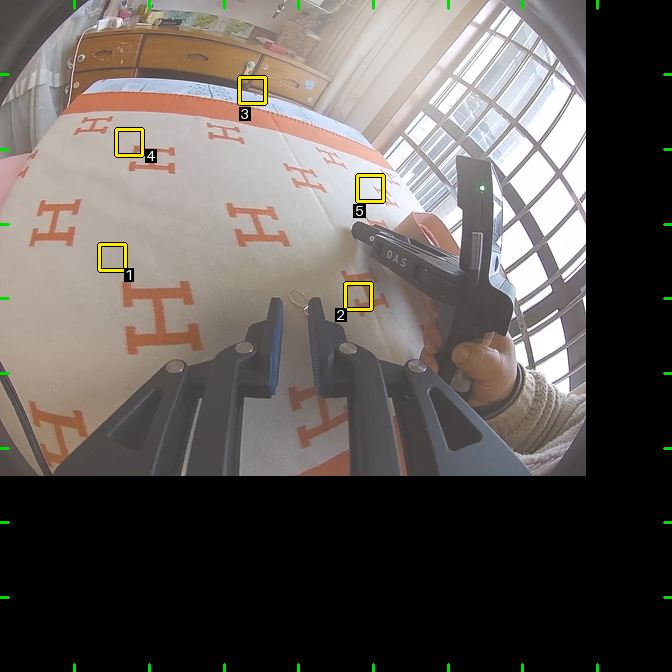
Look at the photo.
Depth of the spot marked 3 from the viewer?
785 mm.
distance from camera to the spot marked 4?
167 mm.
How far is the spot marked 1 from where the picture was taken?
112 mm.
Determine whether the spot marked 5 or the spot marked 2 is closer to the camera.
The spot marked 2.
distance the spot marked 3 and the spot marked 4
840 mm.
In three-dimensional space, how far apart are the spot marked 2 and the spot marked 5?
217 mm.
